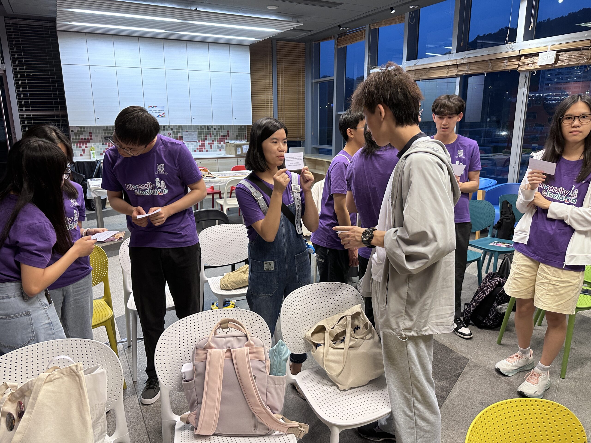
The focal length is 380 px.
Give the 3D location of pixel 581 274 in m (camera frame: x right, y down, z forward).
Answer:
(1.61, 0.30, 2.14)

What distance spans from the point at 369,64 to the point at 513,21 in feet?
9.60

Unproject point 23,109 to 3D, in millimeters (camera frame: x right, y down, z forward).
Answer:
(-4966, -2053, 6934)

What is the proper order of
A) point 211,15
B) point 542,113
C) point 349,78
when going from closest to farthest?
point 542,113, point 211,15, point 349,78

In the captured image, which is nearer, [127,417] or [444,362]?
[127,417]

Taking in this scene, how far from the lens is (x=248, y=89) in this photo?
8.40 meters

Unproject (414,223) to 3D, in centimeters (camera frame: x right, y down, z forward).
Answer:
(40, 1, 128)

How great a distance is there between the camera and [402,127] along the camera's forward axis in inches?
55.1

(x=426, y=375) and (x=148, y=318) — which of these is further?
(x=148, y=318)

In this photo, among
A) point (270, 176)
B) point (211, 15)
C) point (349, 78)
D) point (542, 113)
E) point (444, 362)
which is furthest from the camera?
point (349, 78)

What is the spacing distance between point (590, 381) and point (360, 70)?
6606 mm

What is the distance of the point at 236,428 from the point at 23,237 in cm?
107

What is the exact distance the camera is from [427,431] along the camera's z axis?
5.04ft

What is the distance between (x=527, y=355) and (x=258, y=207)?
6.83 feet

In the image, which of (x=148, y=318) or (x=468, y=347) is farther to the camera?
(x=468, y=347)

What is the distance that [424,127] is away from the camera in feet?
21.1

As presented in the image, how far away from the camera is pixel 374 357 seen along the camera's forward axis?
170 cm

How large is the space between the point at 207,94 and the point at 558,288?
7443mm

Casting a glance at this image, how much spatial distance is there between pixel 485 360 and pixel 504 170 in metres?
3.47

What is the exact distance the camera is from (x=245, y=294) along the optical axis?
2.31 metres

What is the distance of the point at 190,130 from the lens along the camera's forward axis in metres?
8.39

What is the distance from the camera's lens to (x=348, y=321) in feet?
5.78

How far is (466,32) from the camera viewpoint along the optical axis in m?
5.38
